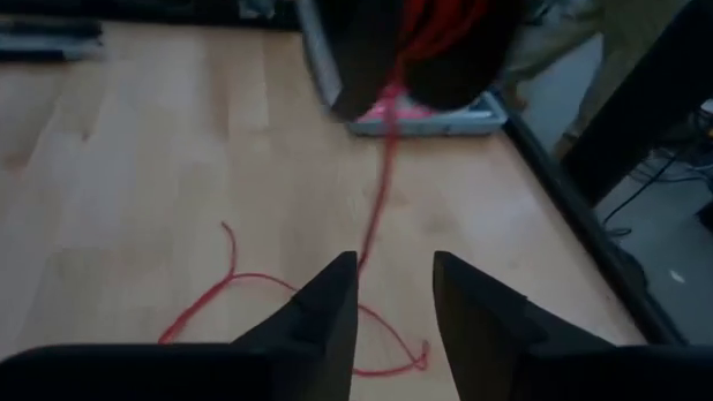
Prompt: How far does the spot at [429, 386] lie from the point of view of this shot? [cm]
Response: roughly 26.8 cm

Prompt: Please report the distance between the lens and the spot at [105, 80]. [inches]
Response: roughly 16.9 in

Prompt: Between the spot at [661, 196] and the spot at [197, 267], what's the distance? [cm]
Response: roughly 213.5 cm

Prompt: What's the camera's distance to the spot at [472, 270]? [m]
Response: roughly 0.090 m

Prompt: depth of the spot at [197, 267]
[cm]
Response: roughly 29.8 cm

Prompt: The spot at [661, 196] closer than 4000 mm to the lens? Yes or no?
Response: yes

